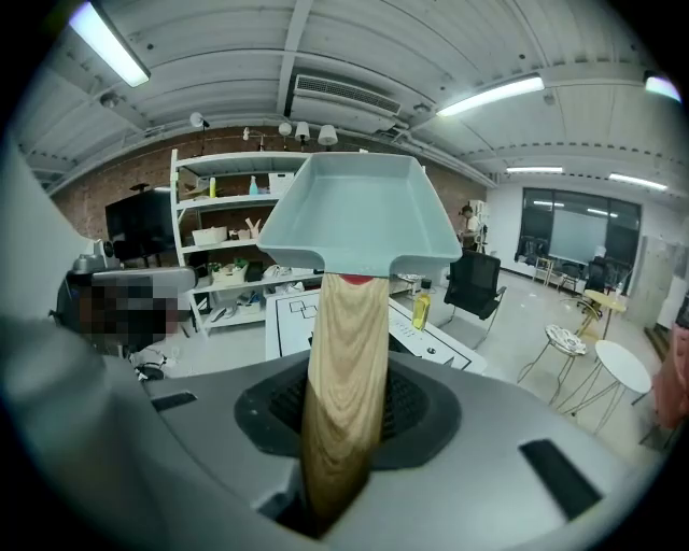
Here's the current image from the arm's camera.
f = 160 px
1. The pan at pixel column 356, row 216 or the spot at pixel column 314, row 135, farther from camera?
Farther: the spot at pixel column 314, row 135
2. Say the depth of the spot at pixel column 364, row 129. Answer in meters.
The camera is 2.016 m from the spot at pixel column 364, row 129.
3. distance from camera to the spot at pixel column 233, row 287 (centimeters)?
It's roughly 148.6 cm from the lens.
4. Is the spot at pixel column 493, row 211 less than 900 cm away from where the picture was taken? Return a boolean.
true
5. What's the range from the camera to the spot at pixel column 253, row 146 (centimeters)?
The spot at pixel column 253, row 146 sits about 172.9 cm away.
